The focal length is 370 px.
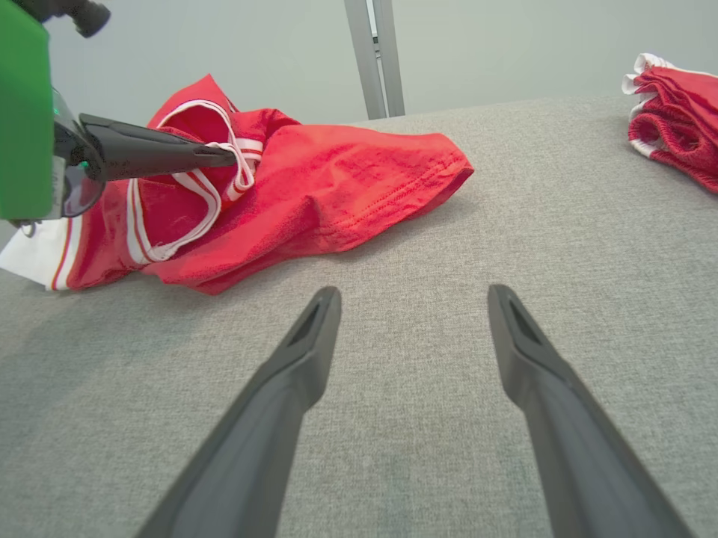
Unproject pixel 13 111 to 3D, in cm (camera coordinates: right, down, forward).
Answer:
(-12.9, -5.9, 14.5)

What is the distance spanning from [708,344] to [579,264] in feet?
0.23

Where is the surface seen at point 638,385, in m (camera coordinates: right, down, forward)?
(0.123, 0.052, 0.148)

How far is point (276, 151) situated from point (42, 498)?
0.772ft

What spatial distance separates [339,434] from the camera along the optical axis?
16.7cm

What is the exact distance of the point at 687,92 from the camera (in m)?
0.23

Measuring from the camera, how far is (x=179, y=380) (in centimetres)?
20.4

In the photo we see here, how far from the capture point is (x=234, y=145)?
0.27 meters

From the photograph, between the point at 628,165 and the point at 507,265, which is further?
the point at 628,165

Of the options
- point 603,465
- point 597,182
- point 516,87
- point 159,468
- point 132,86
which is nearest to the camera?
point 603,465

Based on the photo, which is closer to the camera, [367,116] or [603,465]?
[603,465]

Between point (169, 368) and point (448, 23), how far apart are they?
67.9 centimetres

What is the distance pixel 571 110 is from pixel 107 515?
46.3 centimetres

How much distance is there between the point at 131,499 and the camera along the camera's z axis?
17.2 centimetres

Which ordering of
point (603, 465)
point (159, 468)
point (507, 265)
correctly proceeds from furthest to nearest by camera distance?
point (507, 265), point (159, 468), point (603, 465)

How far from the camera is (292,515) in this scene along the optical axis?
0.15 metres

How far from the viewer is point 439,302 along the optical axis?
200mm

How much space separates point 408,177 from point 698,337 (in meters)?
0.17

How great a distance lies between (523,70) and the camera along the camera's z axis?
0.65 m

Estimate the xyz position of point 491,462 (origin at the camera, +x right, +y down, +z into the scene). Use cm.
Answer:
(5.4, 7.9, 14.5)

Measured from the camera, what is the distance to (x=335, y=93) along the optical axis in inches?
28.21

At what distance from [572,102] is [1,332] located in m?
0.54
